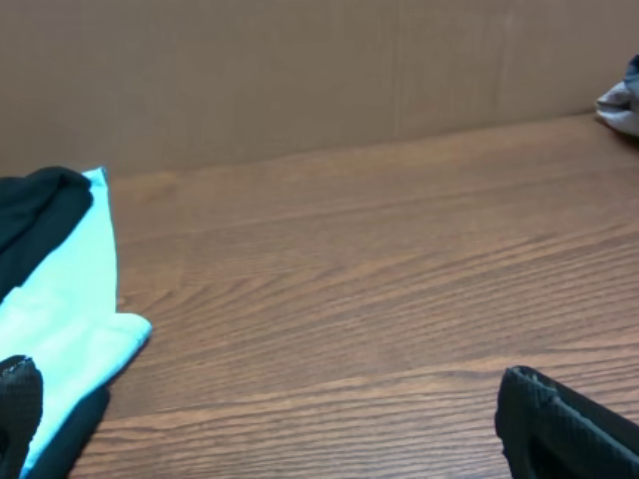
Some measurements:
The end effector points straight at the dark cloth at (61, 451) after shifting 0.119 m to the left and 0.166 m down.
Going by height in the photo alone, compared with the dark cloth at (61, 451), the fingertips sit higher.
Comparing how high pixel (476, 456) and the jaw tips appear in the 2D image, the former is lower.
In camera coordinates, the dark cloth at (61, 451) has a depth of 0.269 m.
